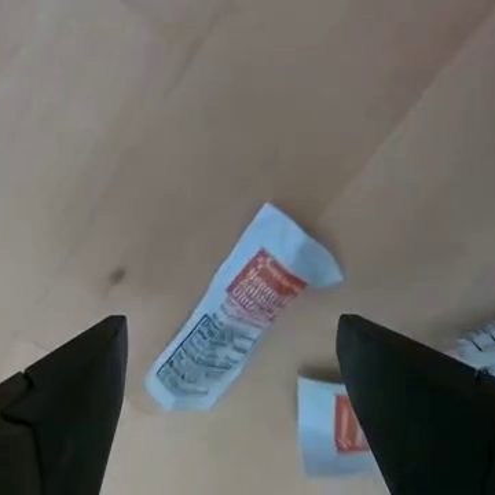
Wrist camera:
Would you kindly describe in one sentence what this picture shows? A small white packet with red and dark printing lies on a light brown surface between two black gripper fingers, with another similar packet partly hidden at the lower right.
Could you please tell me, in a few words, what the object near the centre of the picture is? A small white packet with printed labels
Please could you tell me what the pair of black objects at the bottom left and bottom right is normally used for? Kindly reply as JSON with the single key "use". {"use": "gripping and picking up objects"}
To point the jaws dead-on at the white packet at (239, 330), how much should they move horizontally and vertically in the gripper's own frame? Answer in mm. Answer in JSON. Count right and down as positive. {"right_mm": 4, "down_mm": 9}
